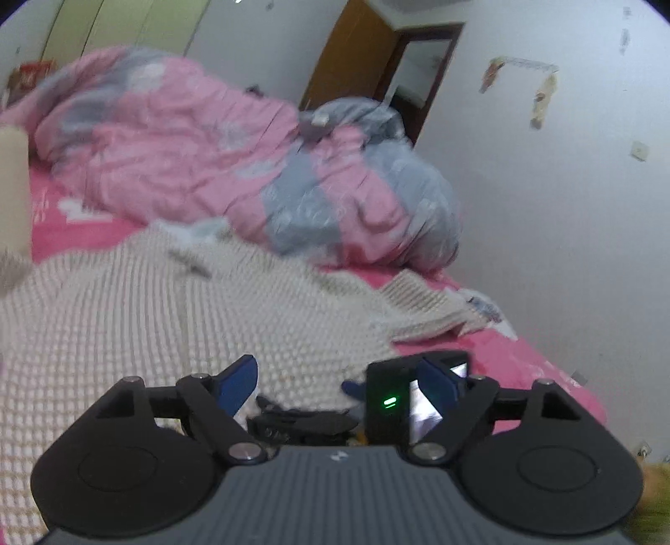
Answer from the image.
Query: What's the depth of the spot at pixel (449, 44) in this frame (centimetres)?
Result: Around 169.9 cm
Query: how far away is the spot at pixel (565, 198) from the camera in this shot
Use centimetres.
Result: Around 116.5 cm
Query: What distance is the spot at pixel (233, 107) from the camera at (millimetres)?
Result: Around 753 mm
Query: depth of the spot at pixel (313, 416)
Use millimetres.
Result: Around 231 mm
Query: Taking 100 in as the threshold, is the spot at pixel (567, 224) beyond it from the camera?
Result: No
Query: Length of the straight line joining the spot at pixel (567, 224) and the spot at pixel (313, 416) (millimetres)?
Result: Around 1502 mm
